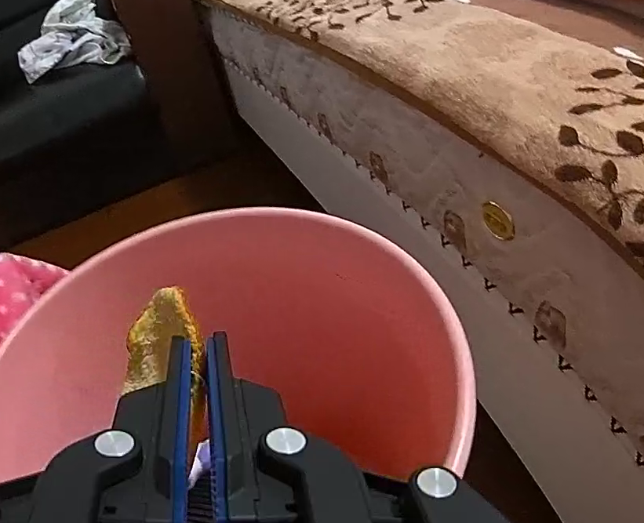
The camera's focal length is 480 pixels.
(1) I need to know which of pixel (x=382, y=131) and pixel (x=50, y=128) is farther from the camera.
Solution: pixel (x=50, y=128)
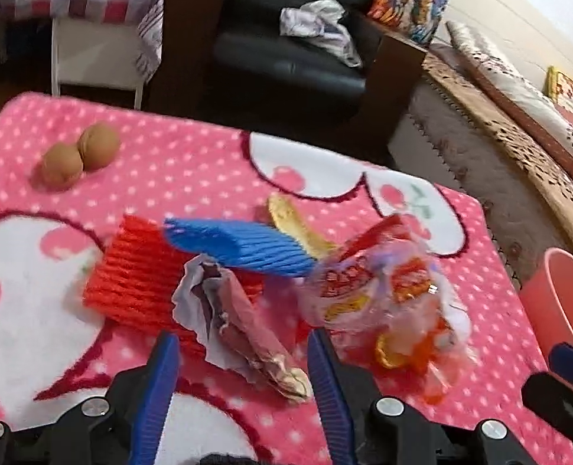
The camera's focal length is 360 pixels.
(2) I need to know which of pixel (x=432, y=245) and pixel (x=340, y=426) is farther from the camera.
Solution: pixel (x=432, y=245)
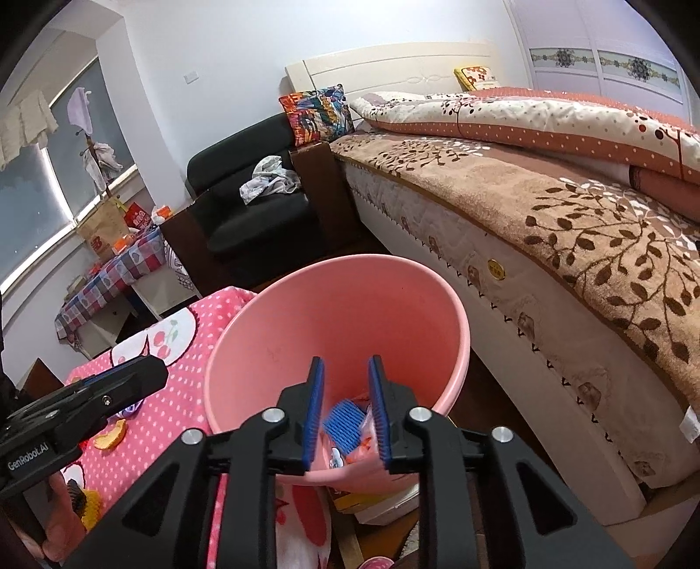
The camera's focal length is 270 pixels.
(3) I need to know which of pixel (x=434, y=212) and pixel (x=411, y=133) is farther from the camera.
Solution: pixel (x=411, y=133)
